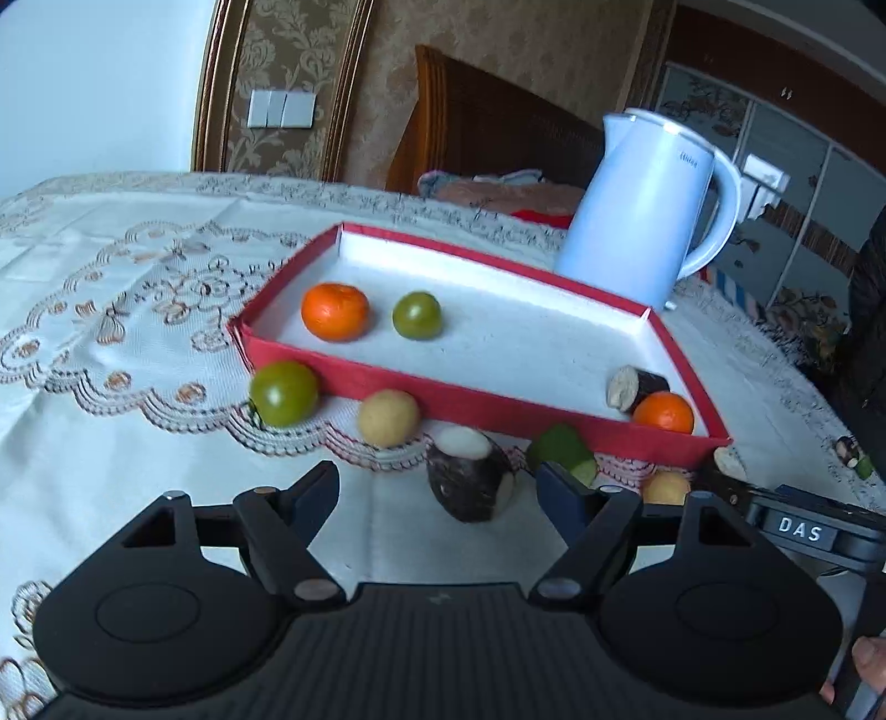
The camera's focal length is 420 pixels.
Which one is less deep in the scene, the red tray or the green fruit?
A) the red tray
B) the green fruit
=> A
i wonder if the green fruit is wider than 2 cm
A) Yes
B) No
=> A
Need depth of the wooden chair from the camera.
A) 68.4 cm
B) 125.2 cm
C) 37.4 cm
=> B
